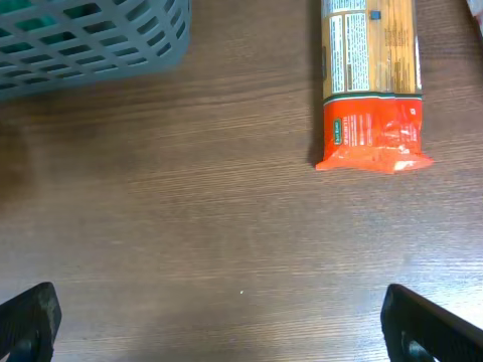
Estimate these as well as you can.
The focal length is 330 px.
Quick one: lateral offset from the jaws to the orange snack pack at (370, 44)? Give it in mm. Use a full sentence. The off-center distance of the orange snack pack from the gripper centerline is 136 mm right.
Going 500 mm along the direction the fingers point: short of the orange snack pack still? no
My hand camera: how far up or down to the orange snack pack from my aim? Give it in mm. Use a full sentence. In the gripper's frame, the orange snack pack sits relative to its pointing line, up or down, at 61 mm up.
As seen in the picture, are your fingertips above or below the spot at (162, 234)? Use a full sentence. In the picture, the fingertips are below the spot at (162, 234).
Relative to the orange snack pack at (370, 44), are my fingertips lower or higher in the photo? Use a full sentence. In the photo, the fingertips appear lower than the orange snack pack at (370, 44).
